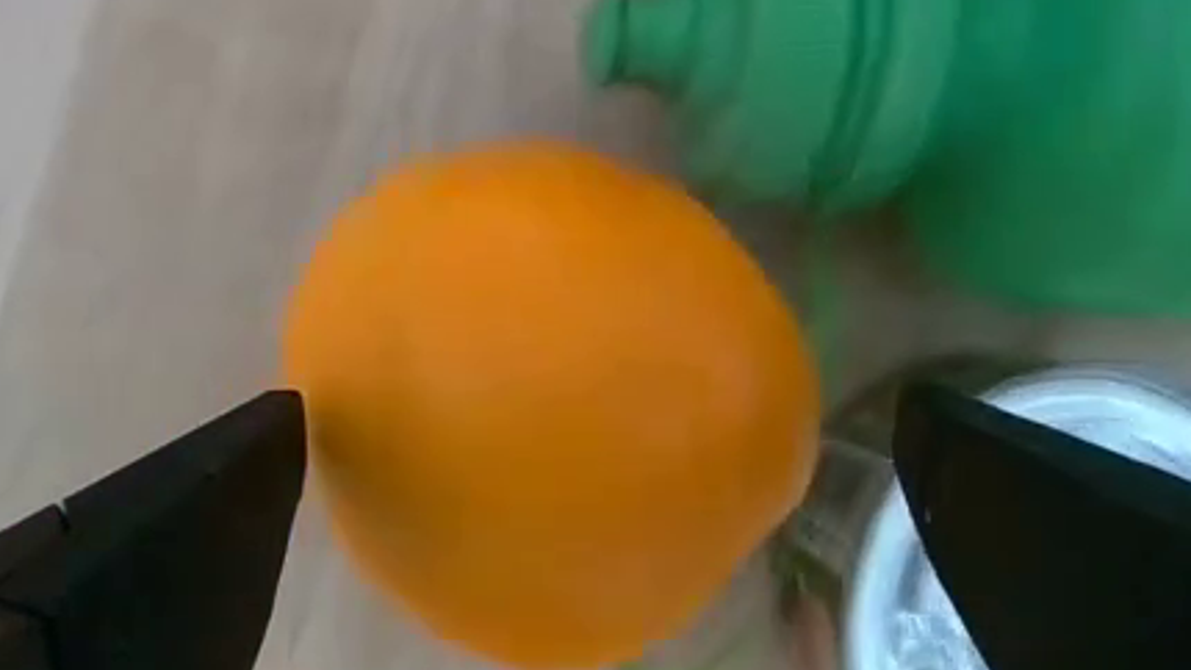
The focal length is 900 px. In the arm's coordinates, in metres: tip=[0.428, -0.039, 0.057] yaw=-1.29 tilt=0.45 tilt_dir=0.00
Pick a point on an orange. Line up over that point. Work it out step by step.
Orange: at (552, 405)
Spot straight below the gripper: (600, 417)
Offset right in the picture ~ -0.007 m
Offset up in the picture ~ 0.002 m
Picture right, in the arm's axes = (cos(yaw), sin(yaw)) = (cos(-1.29), sin(-1.29)) = (0.277, -0.961)
Picture up, in the arm's axes = (-sin(yaw), cos(yaw)) = (0.961, 0.277)
Move = offset right * picture right + offset up * picture up = -0.007 * (0.277, -0.961) + 0.002 * (0.961, 0.277) = (0.000, 0.007) m
New position = tip + move = (0.428, -0.039) + (0.000, 0.007) = (0.428, -0.032) m
Distance to move = sqrt(0.000**2 + 0.007**2) = 0.007 m
Lined up before the move (within 0.02 m)? 0.007 < 0.02, so yes
